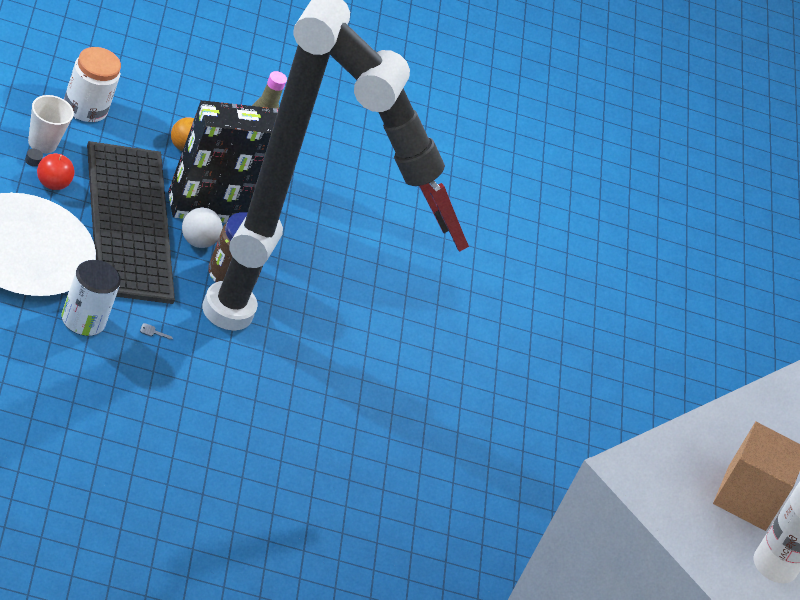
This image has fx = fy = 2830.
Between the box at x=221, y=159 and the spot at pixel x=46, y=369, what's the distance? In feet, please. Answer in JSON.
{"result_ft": 1.7}
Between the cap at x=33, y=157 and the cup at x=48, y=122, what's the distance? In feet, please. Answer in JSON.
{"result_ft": 0.2}
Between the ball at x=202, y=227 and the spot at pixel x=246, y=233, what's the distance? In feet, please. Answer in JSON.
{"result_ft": 0.7}
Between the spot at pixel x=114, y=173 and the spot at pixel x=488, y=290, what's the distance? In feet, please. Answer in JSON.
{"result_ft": 2.3}
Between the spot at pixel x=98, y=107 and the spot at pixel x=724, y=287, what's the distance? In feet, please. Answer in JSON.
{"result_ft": 3.9}
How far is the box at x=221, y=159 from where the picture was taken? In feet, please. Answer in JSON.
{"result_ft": 15.7}
